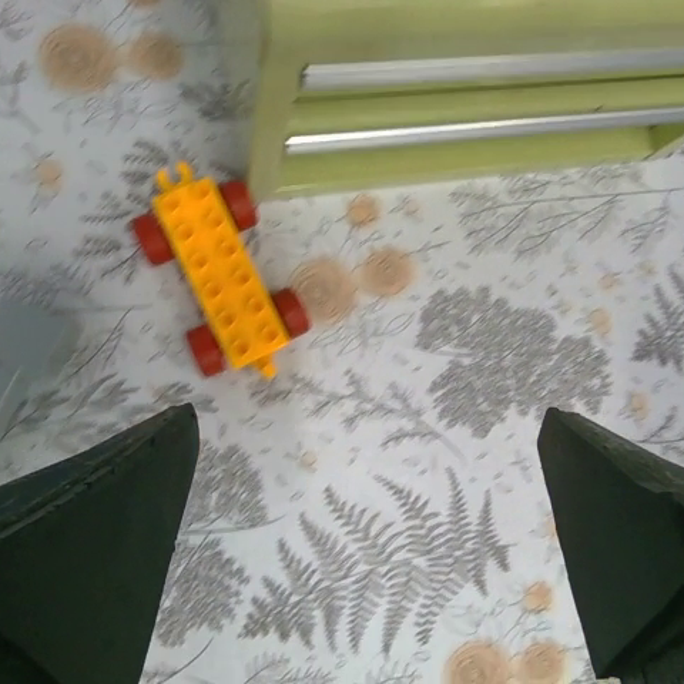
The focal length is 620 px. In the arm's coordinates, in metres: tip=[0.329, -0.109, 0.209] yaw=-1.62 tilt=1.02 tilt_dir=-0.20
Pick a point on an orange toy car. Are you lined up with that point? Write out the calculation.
Orange toy car: at (204, 213)
Spot straight below the gripper: (287, 428)
Gap right in the image ~ -0.048 m
Gap up in the image ~ 0.107 m
Image right, in the arm's axes = (cos(yaw), sin(yaw)) = (cos(-1.62), sin(-1.62)) = (-0.049, -0.999)
Image up, in the arm's axes = (-sin(yaw), cos(yaw)) = (0.999, -0.049)
Move = gap right * image right + gap up * image up = -0.048 * (-0.049, -0.999) + 0.107 * (0.999, -0.049) = (0.109, 0.043) m
Goal = tip + move = (0.329, -0.109) + (0.109, 0.043) = (0.438, -0.066) m
Distance to move = sqrt(0.109**2 + 0.043**2) = 0.117 m
Lined up (within 0.02 m)? 0.117 >= 0.02, so no
